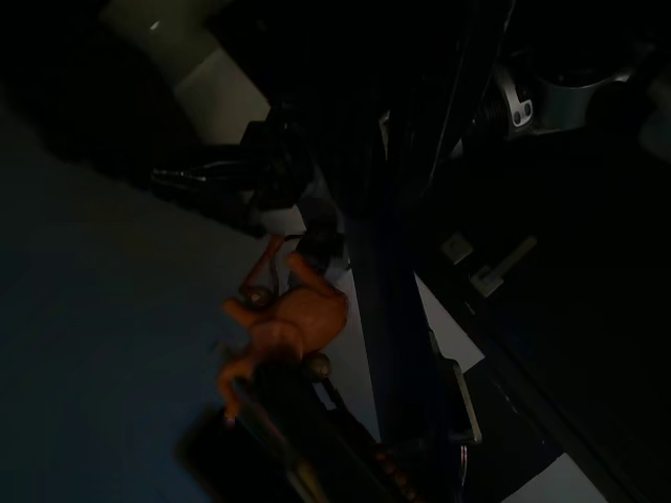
In terms of distance to the camera, which is greater: pixel (544, 111) or pixel (566, 412)? Format: JSON
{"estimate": "pixel (566, 412)"}
Which is the far one, pixel (570, 427) or pixel (340, 209)? Format: JSON
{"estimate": "pixel (570, 427)"}
camera to pixel (412, 446) distance pls
Use cm. Round it. Format: JSON
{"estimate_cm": 9}
What's the camera's distance to pixel (426, 447) in cm? Round it. Format: JSON
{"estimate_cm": 8}
Report the depth value at pixel (505, 80). Use cm. Round it. Format: JSON
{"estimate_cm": 31}
